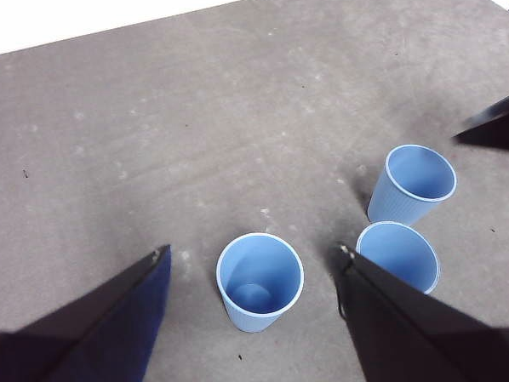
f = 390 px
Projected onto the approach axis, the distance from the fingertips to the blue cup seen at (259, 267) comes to 26.3 cm.
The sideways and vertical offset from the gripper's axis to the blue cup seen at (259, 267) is 0.7 cm to the right and 17.8 cm down.
